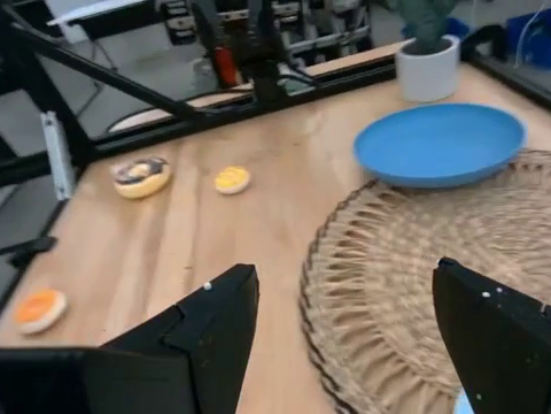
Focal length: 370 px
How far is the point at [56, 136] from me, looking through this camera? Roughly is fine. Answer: About 26 inches
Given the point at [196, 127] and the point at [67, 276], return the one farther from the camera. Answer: The point at [196, 127]
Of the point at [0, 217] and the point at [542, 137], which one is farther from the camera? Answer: The point at [0, 217]
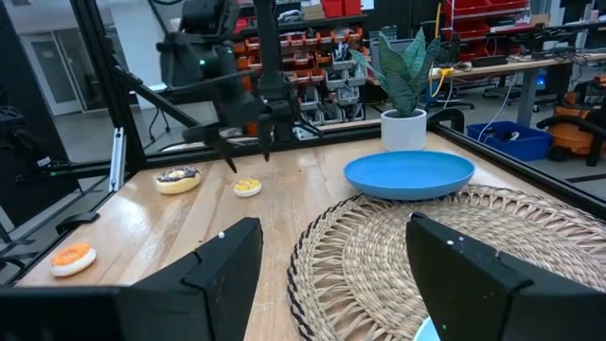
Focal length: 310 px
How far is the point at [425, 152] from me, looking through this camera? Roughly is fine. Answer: About 22 inches
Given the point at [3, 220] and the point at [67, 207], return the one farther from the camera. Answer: The point at [67, 207]
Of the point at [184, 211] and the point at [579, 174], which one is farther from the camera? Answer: The point at [579, 174]
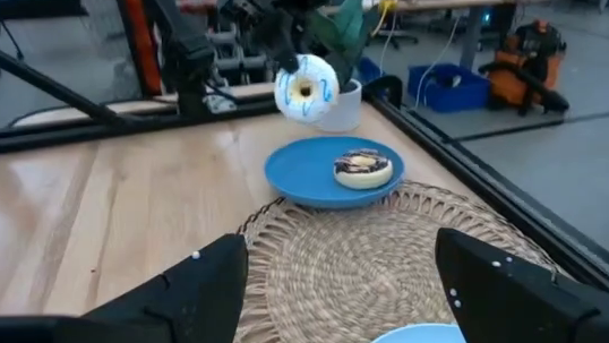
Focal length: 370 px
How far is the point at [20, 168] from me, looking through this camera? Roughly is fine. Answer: About 24 inches
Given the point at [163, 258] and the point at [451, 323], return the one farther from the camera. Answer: The point at [163, 258]
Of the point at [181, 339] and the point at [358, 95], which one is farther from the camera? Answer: The point at [358, 95]
